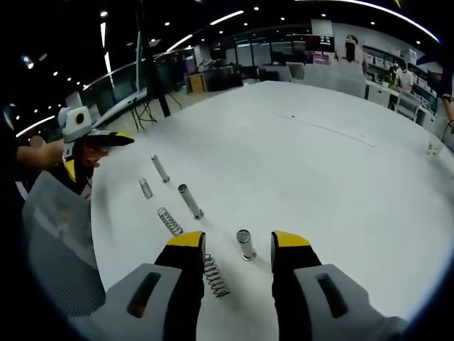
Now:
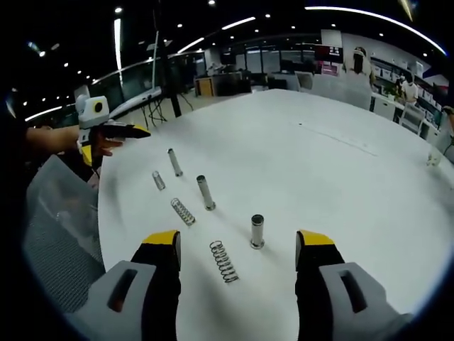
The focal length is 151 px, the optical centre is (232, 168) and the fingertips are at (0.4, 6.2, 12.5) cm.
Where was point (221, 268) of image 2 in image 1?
[211, 283]
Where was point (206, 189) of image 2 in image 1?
[190, 198]
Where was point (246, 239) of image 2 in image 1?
[236, 250]
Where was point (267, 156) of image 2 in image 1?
[258, 154]
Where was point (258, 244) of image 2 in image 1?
[249, 255]
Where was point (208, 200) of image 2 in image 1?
[194, 209]
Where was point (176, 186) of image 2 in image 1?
[164, 194]
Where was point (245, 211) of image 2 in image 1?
[233, 218]
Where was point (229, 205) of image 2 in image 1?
[216, 213]
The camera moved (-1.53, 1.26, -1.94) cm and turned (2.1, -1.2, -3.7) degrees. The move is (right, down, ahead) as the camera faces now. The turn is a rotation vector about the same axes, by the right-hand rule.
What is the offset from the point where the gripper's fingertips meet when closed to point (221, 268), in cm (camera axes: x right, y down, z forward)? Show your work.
Same point in image 1: (211, 283)
Lens distortion: too large to triangulate
Depth by eye ≈ 14.2 cm
Right of the camera ≈ -1.3 cm
Down from the camera ≈ 11.3 cm
Offset = (right, down, depth) − fingertips = (-1.3, 11.3, 14.2) − (0.4, 6.2, 12.5) = (-1.7, 5.1, 1.7) cm
Between the fingers? no
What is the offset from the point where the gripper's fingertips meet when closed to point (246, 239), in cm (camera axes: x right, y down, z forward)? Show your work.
Same point in image 1: (236, 250)
Lens distortion: too large to triangulate
Depth by eye ≈ 17.2 cm
Right of the camera ≈ 1.7 cm
Down from the camera ≈ 8.8 cm
Offset = (right, down, depth) − fingertips = (1.7, 8.8, 17.2) − (0.4, 6.2, 12.5) = (1.3, 2.6, 4.7) cm
Between the fingers? no
